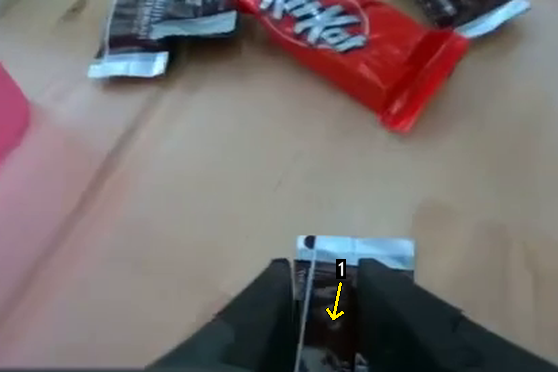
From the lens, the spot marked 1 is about 9.4 cm away.
